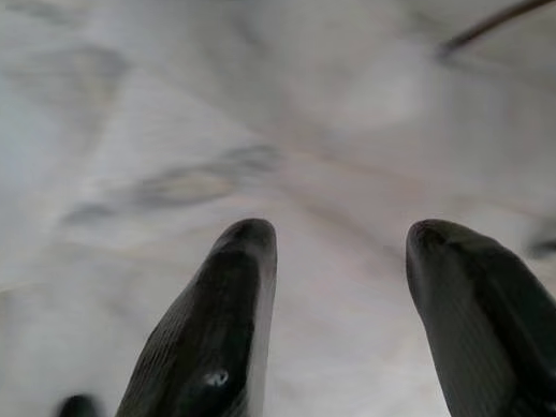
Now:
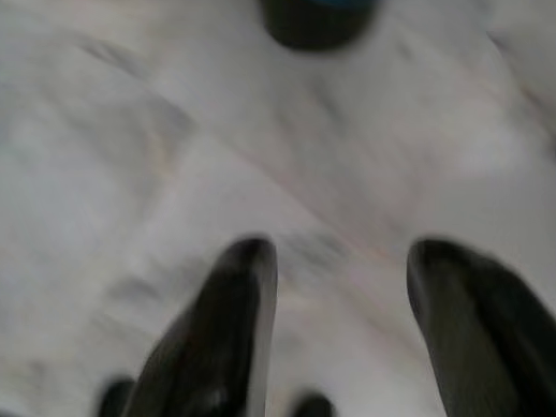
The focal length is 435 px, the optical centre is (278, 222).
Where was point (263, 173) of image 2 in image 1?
[197, 99]
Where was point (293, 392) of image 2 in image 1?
hidden
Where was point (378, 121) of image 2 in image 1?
[295, 47]
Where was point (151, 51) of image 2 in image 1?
[78, 5]
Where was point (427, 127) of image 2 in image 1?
[339, 48]
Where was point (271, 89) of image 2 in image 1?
[195, 29]
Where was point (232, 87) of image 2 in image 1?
[159, 30]
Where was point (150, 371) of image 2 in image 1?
on the gripper
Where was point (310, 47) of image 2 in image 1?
out of view
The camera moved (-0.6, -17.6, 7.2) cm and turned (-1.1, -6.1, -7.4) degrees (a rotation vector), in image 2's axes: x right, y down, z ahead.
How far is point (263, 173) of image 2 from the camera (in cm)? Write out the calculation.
Same point in image 1: (197, 99)
Lens distortion: small
Corrected for the turn = (197, 99) rotated by (1.1, 6.1, 7.4) degrees = (261, 85)
Parallax in y = 85 − 173 = -88 px
Pixels from centre = 85 − 222 = -137 px
Depth = (focal length × move down − pixels from centre × move ahead) / parallax = (435 × (-17.6) − (-137) × 7.2) / (-88) = (-7656 − (-986.4)) / (-88) = -6669.6 / (-88) = 75.8 cm
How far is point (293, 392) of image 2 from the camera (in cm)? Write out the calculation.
Same point in image 1: hidden, so can't triangulate
Estimated depth ≈ 62.3 cm
